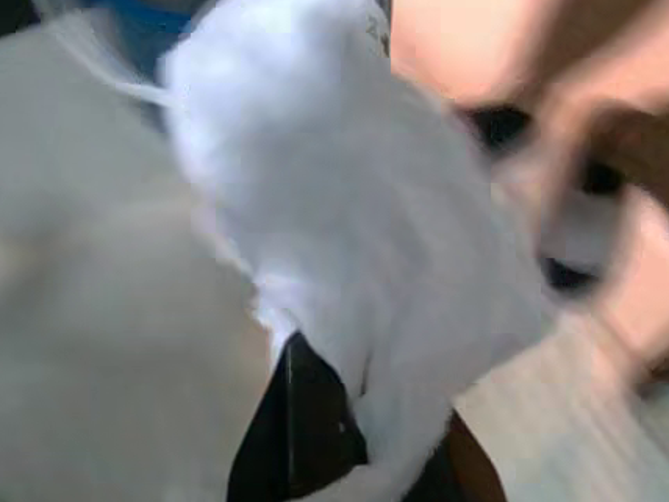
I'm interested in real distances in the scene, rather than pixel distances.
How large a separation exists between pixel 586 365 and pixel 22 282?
79.0 cm

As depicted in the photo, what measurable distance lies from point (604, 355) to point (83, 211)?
76.1 centimetres

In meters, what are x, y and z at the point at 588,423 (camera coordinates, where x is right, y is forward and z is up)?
(0.346, 0.890, -0.235)

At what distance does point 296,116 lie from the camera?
0.100 metres

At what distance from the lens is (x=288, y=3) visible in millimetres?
113

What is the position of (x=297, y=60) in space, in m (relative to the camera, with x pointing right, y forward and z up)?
(-0.006, 0.105, 0.032)

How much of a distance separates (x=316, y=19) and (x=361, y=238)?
4.6 centimetres

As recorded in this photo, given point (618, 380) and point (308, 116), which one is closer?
point (308, 116)

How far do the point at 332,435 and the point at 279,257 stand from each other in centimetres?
2.7

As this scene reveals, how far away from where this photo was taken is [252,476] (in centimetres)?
7.3

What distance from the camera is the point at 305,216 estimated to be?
9.0 centimetres

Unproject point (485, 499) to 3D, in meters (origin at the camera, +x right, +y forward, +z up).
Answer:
(0.016, 0.071, -0.027)

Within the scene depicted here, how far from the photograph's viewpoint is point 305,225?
0.089 meters

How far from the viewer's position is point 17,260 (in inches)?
33.10

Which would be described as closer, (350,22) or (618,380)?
(350,22)

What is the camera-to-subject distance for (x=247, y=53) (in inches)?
4.34

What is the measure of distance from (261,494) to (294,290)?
0.027 metres

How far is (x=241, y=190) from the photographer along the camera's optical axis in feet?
0.324

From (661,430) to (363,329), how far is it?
95.4cm

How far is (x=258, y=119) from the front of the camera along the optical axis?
0.103 m
